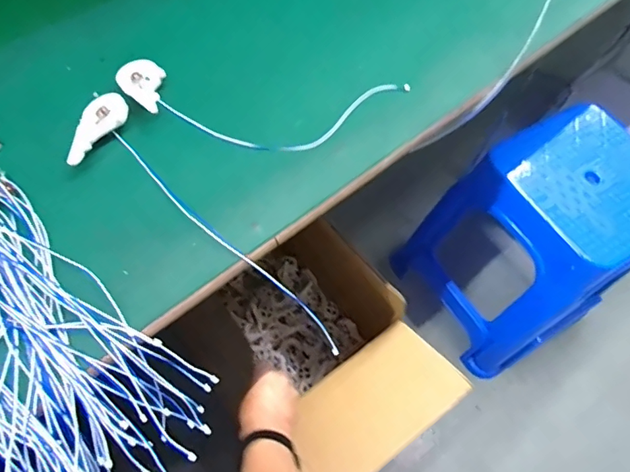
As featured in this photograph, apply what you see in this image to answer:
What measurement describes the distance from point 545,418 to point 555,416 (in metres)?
0.021

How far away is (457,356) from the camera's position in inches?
46.23

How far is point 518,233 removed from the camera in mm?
890

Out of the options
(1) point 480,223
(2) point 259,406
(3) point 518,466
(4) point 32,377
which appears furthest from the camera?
(1) point 480,223

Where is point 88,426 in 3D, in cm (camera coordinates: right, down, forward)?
(-17.6, 14.9, 36.4)

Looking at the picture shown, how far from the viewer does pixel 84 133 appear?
0.452m

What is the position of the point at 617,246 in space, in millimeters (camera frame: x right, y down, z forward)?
(486, 17, 816)

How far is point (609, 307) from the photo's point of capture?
1177mm

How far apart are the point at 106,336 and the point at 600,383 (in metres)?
1.108

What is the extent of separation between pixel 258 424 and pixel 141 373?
0.250 m

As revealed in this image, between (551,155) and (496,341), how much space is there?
1.284 feet

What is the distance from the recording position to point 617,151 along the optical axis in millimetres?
921

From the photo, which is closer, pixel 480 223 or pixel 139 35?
pixel 139 35

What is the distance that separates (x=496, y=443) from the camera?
1119 mm

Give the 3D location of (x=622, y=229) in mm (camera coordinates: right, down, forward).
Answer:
(506, -10, 835)

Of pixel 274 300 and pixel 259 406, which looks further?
pixel 274 300

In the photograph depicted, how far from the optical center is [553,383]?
1155 millimetres

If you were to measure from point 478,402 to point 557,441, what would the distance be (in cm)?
17.1

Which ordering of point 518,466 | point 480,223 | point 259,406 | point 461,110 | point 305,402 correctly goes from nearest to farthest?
point 461,110 < point 259,406 < point 305,402 < point 518,466 < point 480,223

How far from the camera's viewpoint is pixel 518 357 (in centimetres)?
108.2

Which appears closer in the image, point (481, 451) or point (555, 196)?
point (555, 196)

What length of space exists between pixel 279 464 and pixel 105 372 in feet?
0.876

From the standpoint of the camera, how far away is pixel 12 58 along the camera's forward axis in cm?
54.6
